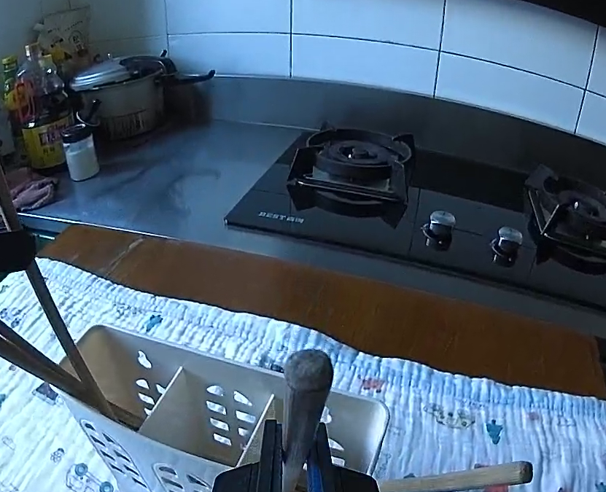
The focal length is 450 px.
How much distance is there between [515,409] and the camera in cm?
38.0

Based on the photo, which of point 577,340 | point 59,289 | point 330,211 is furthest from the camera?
point 330,211

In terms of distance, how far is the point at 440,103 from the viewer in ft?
2.949

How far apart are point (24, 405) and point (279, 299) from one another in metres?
0.305

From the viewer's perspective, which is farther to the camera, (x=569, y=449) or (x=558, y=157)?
(x=558, y=157)

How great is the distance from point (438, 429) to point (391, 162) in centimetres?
48.4

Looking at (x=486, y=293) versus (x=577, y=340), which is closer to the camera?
(x=577, y=340)

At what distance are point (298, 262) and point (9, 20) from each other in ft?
3.171

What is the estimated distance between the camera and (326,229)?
2.181ft

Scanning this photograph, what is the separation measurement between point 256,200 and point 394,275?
26.7 centimetres

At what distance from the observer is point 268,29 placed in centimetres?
94.6

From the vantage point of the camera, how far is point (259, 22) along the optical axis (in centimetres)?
94.3

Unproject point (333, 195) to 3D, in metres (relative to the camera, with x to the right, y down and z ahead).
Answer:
(0.051, -0.084, 0.747)

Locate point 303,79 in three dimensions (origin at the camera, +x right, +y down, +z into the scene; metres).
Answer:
(0.002, -0.382, 0.975)

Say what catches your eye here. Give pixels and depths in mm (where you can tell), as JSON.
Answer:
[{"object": "desk", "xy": [363, 302], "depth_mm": 514}, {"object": "white caddy", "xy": [188, 411], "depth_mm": 268}, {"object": "thick wooden handle", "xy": [308, 404]}]

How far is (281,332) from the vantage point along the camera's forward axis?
0.450 m

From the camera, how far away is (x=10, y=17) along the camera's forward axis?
84.0 centimetres

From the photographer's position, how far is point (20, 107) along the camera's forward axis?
805 millimetres
